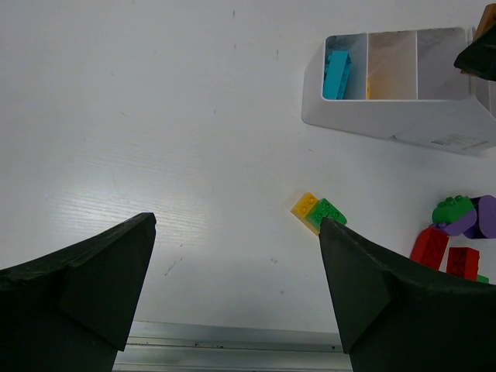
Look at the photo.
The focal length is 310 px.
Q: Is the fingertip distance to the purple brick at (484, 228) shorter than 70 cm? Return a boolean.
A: True
